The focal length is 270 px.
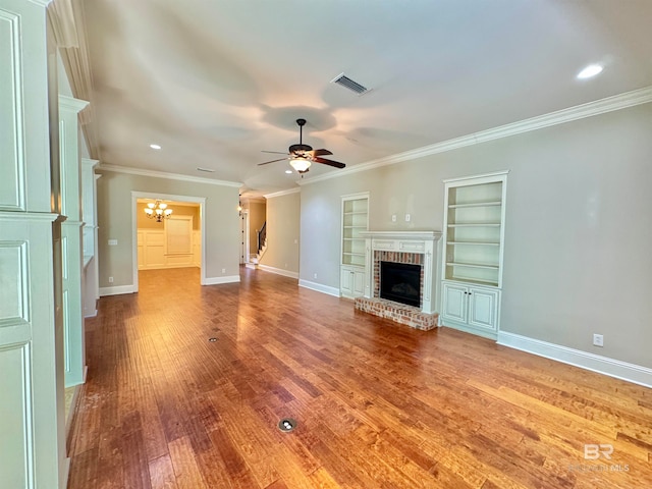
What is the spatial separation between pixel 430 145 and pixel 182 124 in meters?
3.91

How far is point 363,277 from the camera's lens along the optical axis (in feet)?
19.6

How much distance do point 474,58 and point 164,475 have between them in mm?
3908

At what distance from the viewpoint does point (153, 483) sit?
63.8 inches

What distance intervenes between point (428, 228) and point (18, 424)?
4.94 m

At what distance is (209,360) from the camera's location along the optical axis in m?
3.17

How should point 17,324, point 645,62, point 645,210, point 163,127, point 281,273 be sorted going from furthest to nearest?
point 281,273
point 163,127
point 645,210
point 645,62
point 17,324

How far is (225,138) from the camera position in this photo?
13.9ft

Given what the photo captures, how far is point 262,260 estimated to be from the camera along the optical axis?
10688mm

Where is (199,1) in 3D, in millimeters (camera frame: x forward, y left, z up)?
(1791, 855, 1638)

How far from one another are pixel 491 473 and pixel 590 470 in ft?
2.29

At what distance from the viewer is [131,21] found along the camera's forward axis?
1.99 meters

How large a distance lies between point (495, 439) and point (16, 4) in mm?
3815

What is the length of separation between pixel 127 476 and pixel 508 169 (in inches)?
200

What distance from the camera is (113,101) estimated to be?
3174 millimetres

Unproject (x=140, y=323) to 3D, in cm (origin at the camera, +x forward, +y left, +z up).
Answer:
(436, 305, -130)

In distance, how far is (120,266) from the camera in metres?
6.34

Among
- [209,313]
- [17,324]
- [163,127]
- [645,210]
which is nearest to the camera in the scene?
[17,324]

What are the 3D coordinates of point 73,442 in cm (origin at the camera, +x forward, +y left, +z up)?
(193, 183, -144)

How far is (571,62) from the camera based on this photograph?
2.35 m

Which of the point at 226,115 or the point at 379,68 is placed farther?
the point at 226,115

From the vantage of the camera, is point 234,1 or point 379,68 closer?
point 234,1

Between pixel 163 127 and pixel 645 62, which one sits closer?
pixel 645 62
